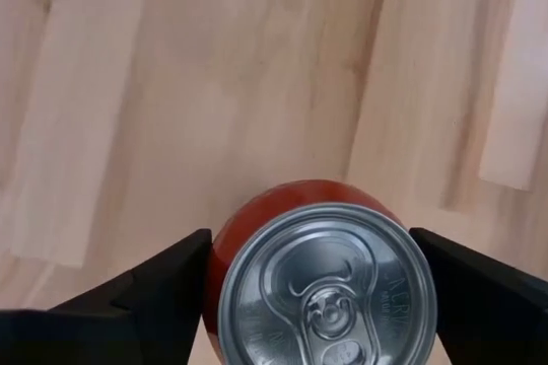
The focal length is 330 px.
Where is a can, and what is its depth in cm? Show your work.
Location: (321, 299)
Edges: (208, 272), (429, 272)
Apparent size = 429 - 208 = 221 px
Actual size: about 5.6 cm
Distance from the camera = focal length * actual size / apparent size = 330 * 5.6 / 221 = 8.4 cm
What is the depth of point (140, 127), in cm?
18.7
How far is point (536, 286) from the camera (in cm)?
6.5
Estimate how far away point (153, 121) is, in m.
0.19
